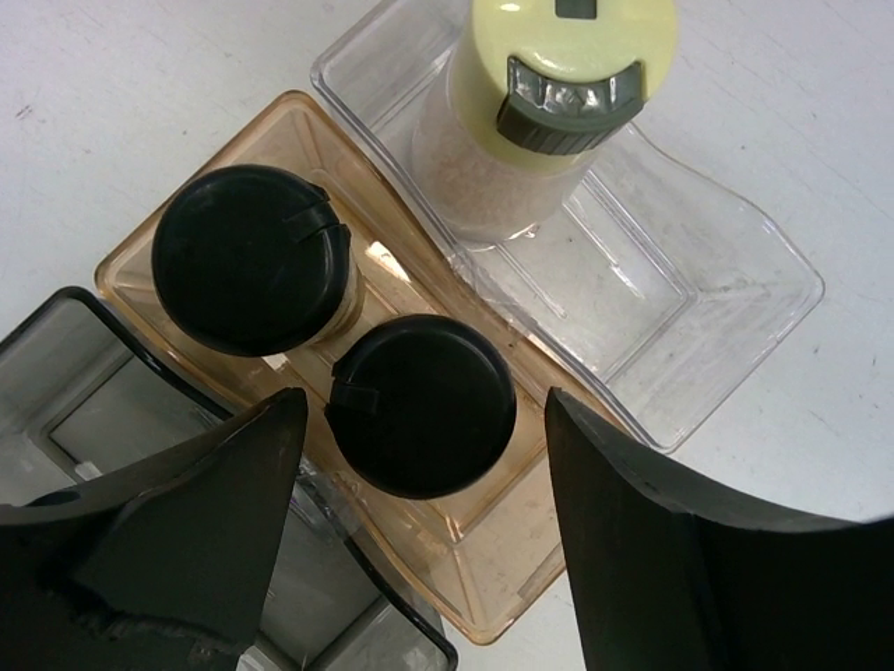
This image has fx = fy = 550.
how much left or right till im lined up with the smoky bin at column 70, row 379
Left: 13.2 cm.
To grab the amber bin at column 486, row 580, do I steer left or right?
Right.
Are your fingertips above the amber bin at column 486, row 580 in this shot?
Yes.
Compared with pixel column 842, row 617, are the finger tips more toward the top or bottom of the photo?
Top.
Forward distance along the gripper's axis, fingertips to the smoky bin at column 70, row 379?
3.3 cm.
